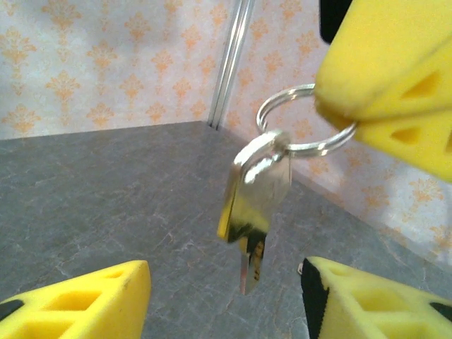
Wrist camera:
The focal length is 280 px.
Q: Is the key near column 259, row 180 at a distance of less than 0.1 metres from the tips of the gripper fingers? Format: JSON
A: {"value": true}
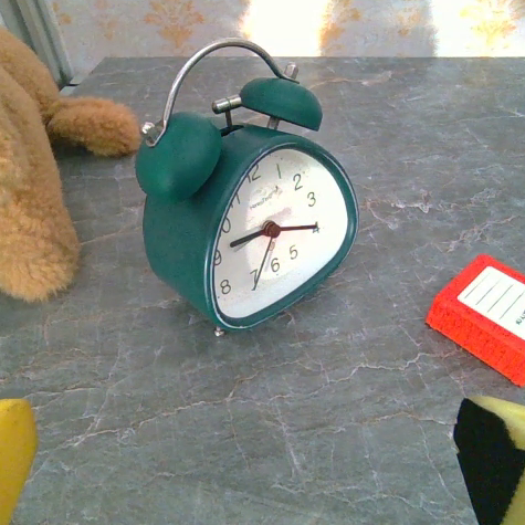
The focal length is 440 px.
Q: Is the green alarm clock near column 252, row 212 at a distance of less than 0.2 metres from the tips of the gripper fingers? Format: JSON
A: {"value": true}
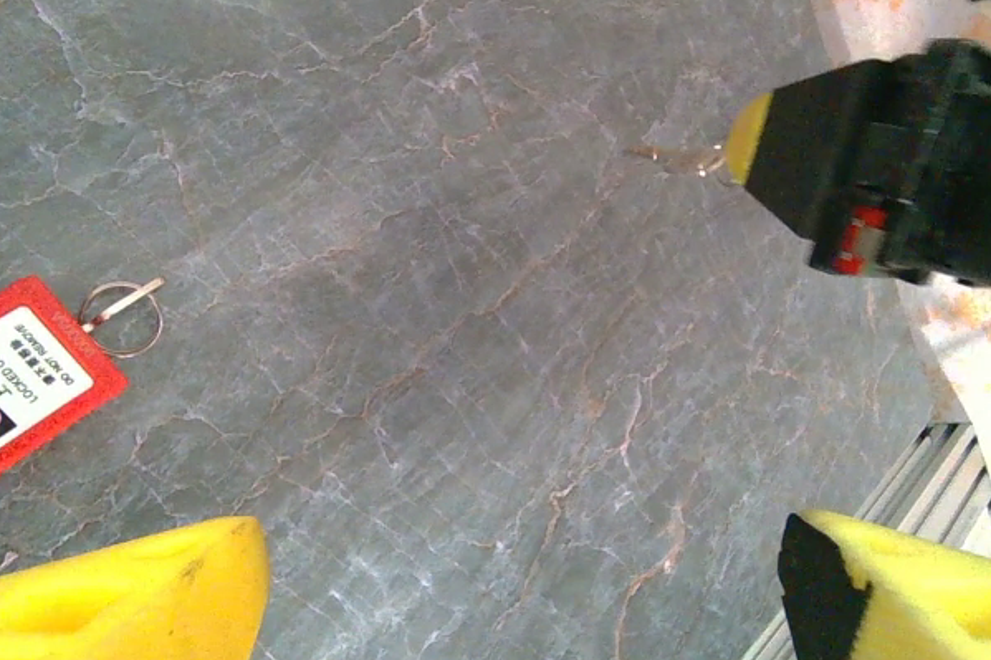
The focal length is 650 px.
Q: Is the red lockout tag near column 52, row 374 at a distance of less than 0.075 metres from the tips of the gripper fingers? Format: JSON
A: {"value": false}
